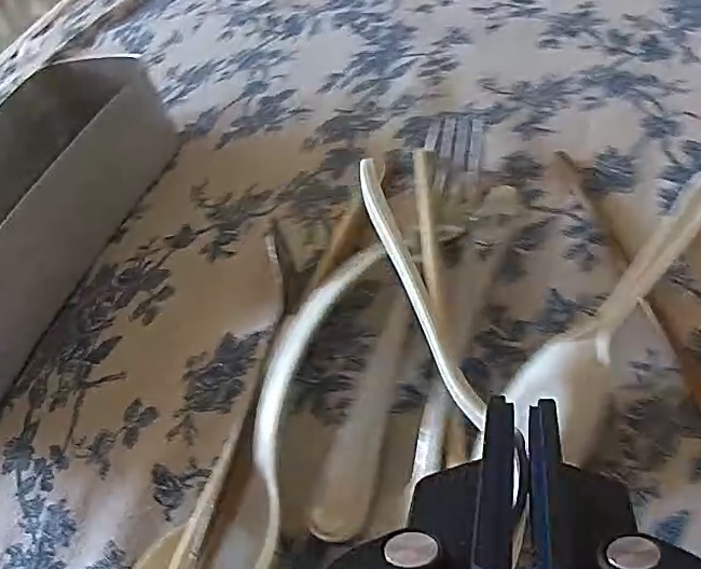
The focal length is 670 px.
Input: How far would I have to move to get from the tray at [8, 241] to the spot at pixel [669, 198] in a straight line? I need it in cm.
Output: roughly 28.4cm
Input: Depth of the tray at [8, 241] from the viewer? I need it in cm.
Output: 27.2cm or so.
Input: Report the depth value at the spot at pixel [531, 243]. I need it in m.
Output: Its depth is about 0.245m.
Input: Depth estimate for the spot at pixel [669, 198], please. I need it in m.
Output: I'd say 0.238m.
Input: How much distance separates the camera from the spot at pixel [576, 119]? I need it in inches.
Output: Approximately 11.2in.
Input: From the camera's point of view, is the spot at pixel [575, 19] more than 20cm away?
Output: yes
